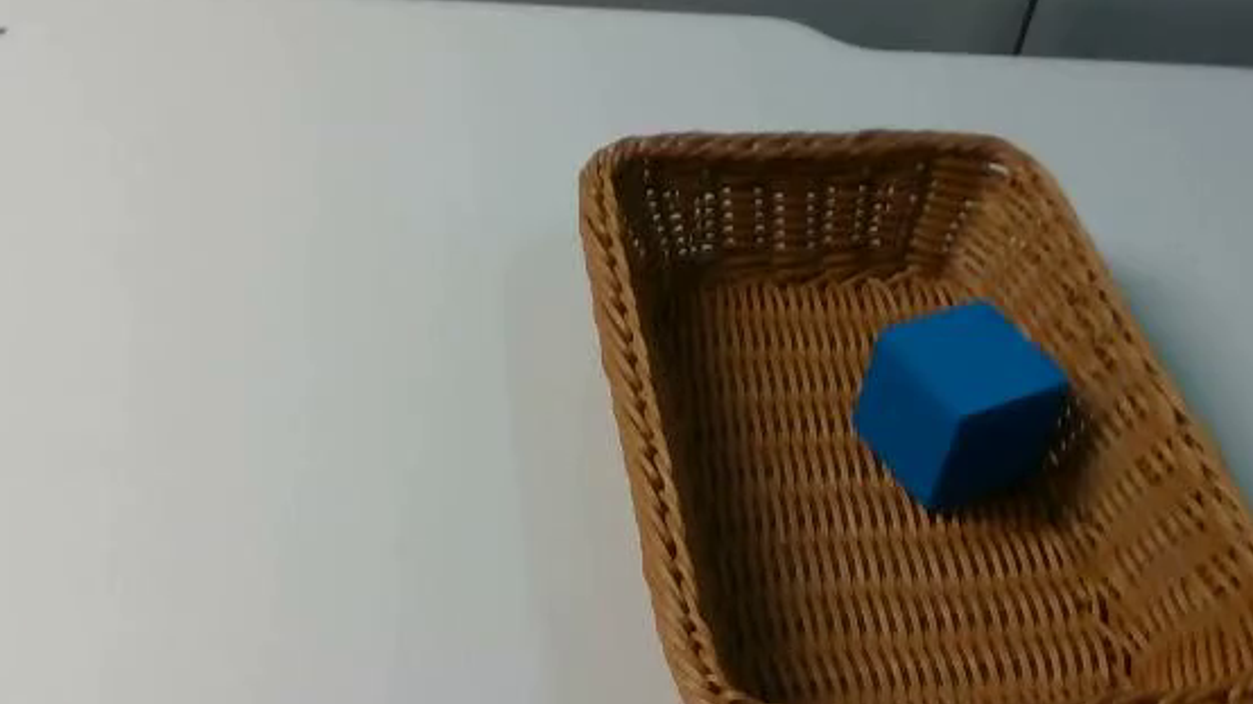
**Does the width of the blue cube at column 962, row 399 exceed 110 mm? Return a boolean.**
false

